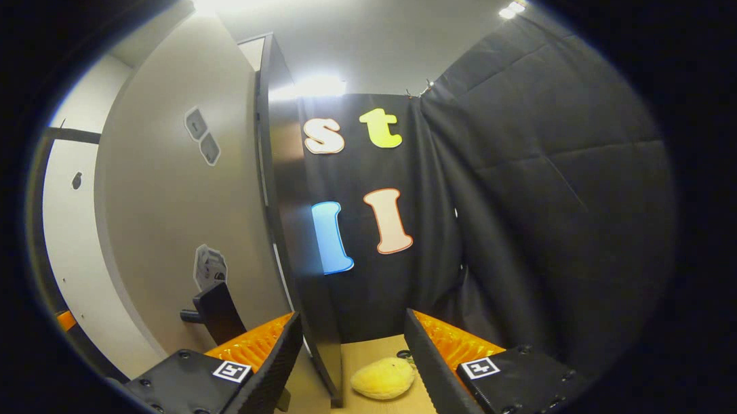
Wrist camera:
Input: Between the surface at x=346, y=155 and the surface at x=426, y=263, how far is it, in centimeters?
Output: 68.9 centimeters
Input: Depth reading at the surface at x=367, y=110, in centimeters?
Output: 108.1 centimeters
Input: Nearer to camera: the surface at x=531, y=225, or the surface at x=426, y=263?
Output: the surface at x=531, y=225
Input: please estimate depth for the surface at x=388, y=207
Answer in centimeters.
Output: 98.2 centimeters
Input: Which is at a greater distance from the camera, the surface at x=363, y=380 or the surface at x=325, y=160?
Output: the surface at x=325, y=160
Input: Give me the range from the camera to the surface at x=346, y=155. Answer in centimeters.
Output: 97.6 centimeters
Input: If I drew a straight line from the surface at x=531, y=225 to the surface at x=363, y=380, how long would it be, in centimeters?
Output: 74.5 centimeters
